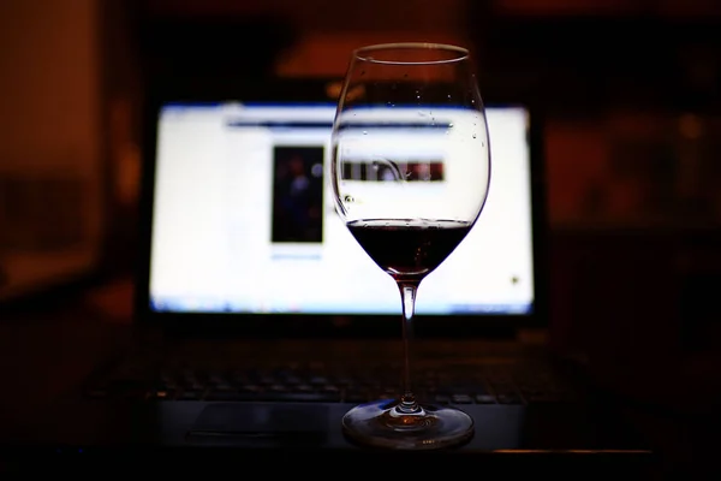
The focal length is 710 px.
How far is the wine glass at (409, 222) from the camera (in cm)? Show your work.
Edges: (409, 43), (409, 449)
True size ≈ 28.2 cm
Size in the image = 449 - 43 = 406 px
Distance = focal length * true size / size in the image = 710 * 28.2 / 406 = 49.3 cm
